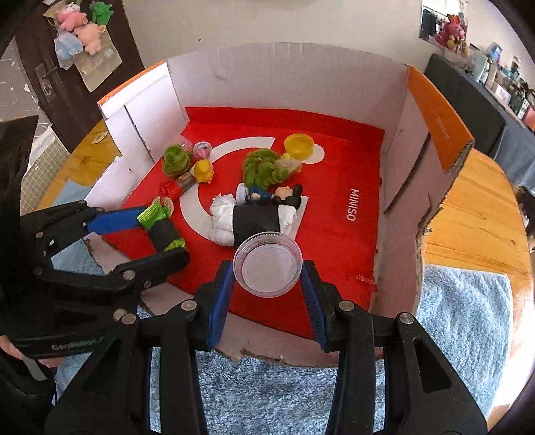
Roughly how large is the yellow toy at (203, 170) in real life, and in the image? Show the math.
Actual size ≈ 2.0 cm
Edges: (193, 170), (214, 171)
Size in the image = √((214 − 193)² + (171 − 170)²) = 21 px
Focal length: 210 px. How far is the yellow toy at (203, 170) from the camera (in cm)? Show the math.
Distance from the camera = focal length × actual size ÷ size in the image = 210 × 2.0 ÷ 21 = 20.0 cm
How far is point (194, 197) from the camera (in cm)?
19.1
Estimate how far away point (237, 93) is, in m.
0.213
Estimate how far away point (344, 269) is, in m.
0.136
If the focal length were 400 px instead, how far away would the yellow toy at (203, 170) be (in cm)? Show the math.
Distance from the camera = focal length × actual size ÷ size in the image = 400 × 2.0 ÷ 21 = 38.1 cm
